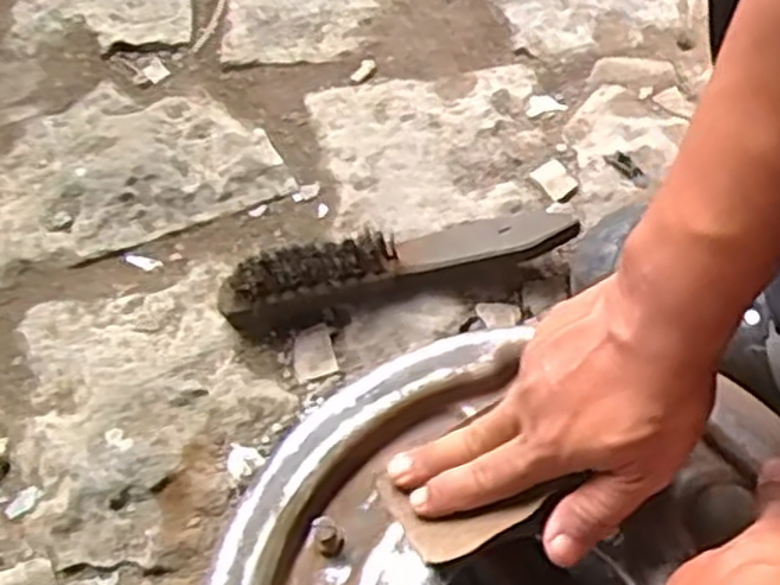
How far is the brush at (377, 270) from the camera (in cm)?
58.0
